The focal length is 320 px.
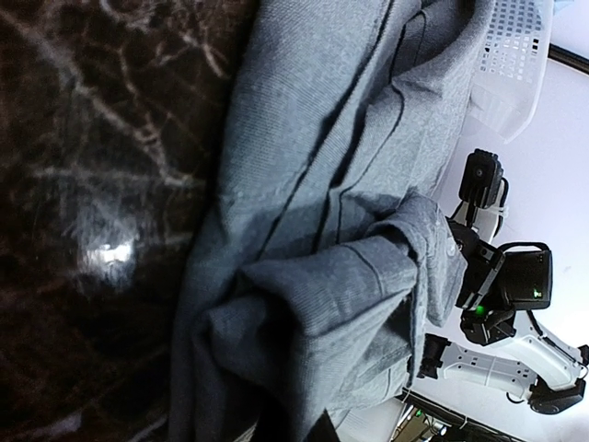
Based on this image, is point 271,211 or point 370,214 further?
point 370,214

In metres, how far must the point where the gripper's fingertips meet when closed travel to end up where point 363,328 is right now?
0.04

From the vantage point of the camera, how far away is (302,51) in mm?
50

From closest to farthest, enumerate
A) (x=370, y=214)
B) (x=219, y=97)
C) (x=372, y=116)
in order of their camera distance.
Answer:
(x=219, y=97)
(x=372, y=116)
(x=370, y=214)

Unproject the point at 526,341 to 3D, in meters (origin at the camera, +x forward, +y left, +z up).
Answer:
(0.326, -0.331, -0.164)

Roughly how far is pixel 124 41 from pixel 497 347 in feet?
1.58

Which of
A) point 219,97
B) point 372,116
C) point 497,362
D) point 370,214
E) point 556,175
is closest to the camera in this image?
point 219,97

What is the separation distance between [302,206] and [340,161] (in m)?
0.01

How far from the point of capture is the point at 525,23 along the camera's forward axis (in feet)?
0.95

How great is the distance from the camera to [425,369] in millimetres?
520

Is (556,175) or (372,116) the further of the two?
(556,175)

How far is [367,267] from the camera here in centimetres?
7.5

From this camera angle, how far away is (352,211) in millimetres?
86

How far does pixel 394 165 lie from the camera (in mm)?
90

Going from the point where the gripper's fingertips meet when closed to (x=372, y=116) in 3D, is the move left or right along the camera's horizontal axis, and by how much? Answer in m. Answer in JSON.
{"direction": "right", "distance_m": 0.018}

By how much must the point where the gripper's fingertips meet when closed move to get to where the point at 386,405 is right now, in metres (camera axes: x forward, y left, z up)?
(0.678, -0.286, -0.471)

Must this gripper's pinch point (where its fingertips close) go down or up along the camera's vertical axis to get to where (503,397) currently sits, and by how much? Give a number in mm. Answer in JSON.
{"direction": "down", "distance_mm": 431}

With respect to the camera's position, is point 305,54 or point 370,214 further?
point 370,214

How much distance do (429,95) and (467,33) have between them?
0.106ft

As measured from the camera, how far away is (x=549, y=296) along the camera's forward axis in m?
0.25

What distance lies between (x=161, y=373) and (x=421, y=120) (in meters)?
0.10

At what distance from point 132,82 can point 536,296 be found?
0.37m

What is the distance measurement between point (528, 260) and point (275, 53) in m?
0.35

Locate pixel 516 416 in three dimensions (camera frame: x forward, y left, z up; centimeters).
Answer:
(60.9, -65.4, -55.2)

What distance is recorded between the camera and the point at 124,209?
1.65 inches

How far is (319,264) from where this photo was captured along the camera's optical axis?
6.8 centimetres

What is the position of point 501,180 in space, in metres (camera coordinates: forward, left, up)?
(0.256, -0.208, 0.041)
